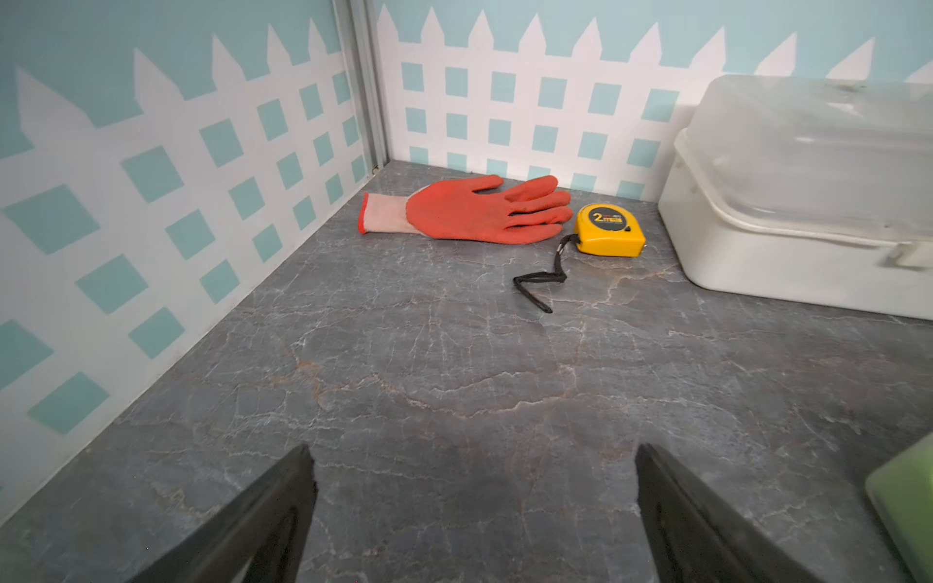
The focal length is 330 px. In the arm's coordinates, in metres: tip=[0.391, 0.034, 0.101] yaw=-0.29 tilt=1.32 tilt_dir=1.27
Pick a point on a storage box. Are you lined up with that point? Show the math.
Storage box: pixel (795, 205)
Spot straight below the gripper: (468, 550)
Error right in the image: about 0.225 m
Error up in the image: about 0.162 m
Image right, in the arm's axes = (cos(yaw), sin(yaw)) = (cos(-0.29), sin(-0.29)) = (0.958, -0.286)
Image up, in the arm's axes = (-sin(yaw), cos(yaw)) = (0.286, 0.958)
Move = error right * image right + error up * image up = 0.225 * (0.958, -0.286) + 0.162 * (0.286, 0.958) = (0.262, 0.091) m
Target = tip + move = (0.391, 0.034) + (0.262, 0.091) = (0.653, 0.125) m
Distance to move = sqrt(0.262^2 + 0.091^2) = 0.277 m
Lined up (within 0.02 m)? 0.277 >= 0.02, so no
